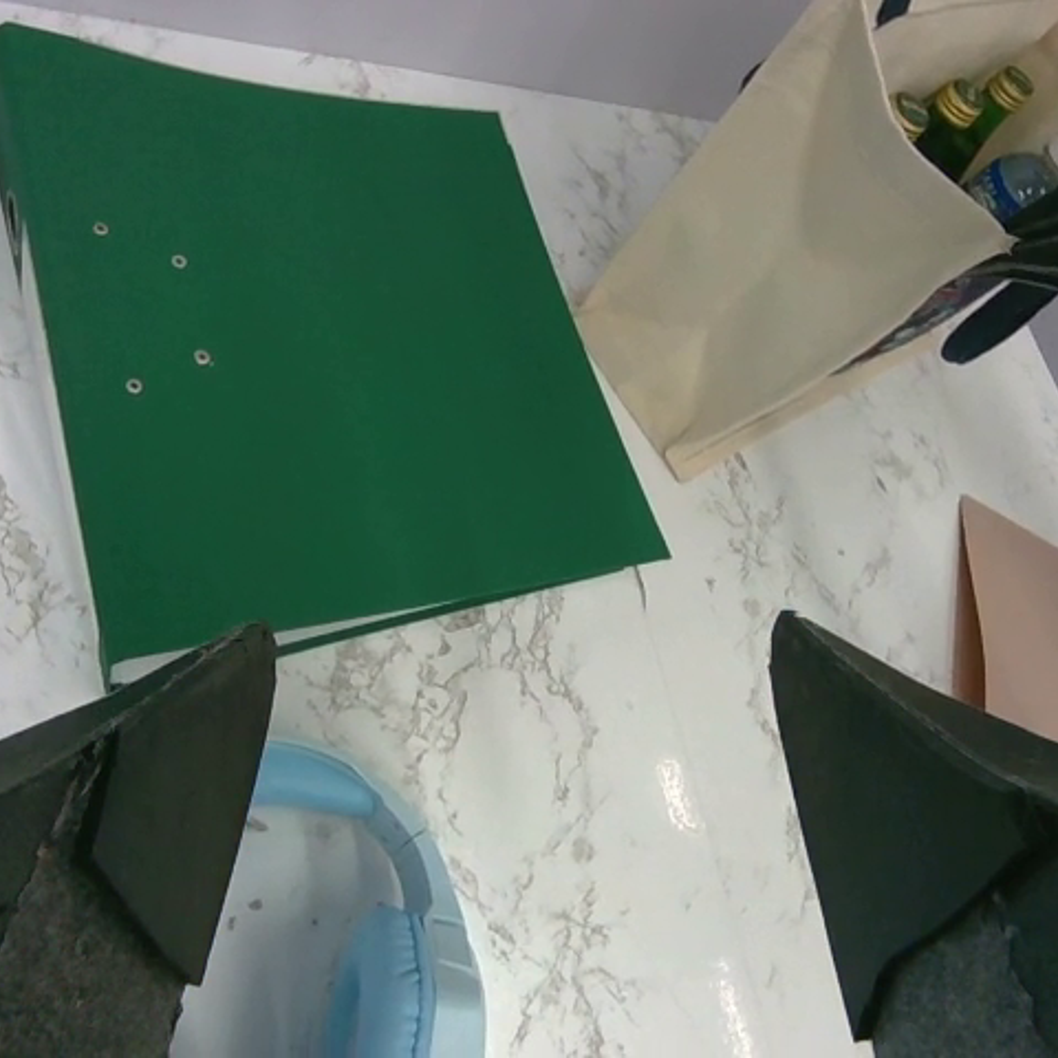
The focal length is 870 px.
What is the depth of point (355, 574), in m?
0.387
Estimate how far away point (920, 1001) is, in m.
0.092
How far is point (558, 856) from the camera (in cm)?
44.3
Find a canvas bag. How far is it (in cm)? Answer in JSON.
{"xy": [807, 230], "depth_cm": 42.2}
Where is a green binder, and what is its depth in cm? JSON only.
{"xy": [322, 373], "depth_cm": 42.0}
